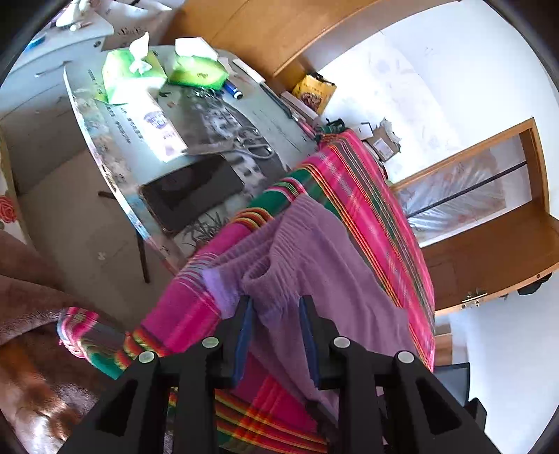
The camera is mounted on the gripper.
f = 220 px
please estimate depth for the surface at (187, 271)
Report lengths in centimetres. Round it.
The surface at (187, 271) sits about 14 centimetres away.

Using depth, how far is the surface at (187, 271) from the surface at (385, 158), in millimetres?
My estimate is 1387 millimetres.

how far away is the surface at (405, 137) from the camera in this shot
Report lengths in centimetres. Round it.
Maybe 110 centimetres.

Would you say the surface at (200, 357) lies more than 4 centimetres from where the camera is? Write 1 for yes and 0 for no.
1

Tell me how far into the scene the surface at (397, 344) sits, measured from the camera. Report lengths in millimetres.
Roughly 280 millimetres.

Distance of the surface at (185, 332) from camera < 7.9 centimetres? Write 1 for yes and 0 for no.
0

